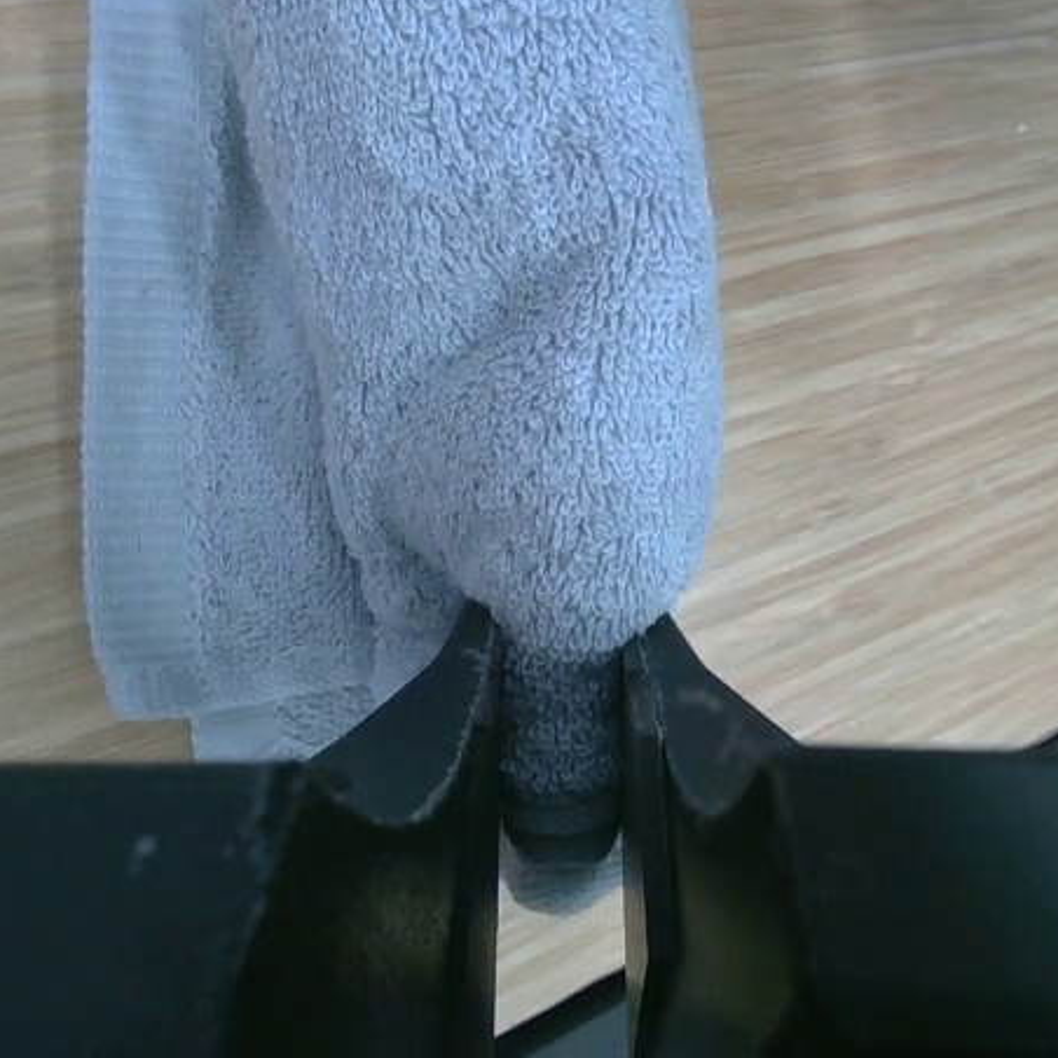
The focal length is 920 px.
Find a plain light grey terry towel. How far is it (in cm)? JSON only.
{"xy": [408, 345], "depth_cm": 12.1}
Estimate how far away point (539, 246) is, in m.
0.12
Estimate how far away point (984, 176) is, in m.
0.21
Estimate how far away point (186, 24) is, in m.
0.14
